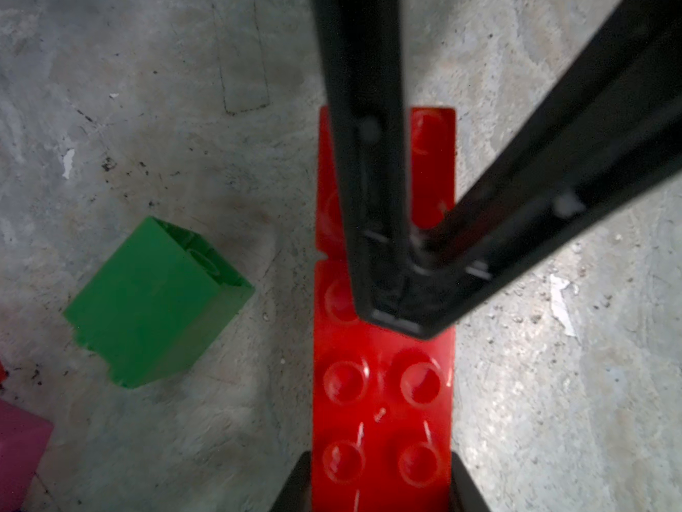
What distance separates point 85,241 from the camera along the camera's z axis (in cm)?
14.9

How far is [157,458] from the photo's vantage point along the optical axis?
0.450 ft

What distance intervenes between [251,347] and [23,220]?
0.345 feet

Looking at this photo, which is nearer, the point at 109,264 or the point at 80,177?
the point at 109,264

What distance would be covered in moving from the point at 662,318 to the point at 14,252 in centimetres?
25.7

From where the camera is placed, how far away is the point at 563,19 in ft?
0.454

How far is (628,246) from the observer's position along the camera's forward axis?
4.93 inches

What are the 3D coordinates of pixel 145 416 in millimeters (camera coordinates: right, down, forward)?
(-74, 58, 139)

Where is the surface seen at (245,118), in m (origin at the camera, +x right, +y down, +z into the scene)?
(-0.038, -0.052, 0.148)

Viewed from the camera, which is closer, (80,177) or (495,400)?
(495,400)

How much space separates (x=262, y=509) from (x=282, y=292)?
0.250ft

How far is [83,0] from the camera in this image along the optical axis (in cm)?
16.1

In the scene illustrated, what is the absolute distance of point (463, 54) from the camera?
0.141 metres

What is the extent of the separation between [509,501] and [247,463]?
0.100 meters

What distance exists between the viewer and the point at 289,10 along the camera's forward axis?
0.151 meters

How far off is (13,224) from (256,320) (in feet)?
0.347

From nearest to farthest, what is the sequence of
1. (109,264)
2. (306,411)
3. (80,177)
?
(109,264) < (306,411) < (80,177)

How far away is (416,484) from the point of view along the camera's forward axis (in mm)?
74

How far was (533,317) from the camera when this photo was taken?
127 millimetres

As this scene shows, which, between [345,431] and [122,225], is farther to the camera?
[122,225]

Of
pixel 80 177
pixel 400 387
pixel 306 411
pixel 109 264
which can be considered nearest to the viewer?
pixel 400 387

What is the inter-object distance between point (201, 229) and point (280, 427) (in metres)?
0.079

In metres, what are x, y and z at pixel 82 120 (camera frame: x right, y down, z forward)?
(-0.105, -0.052, 0.155)
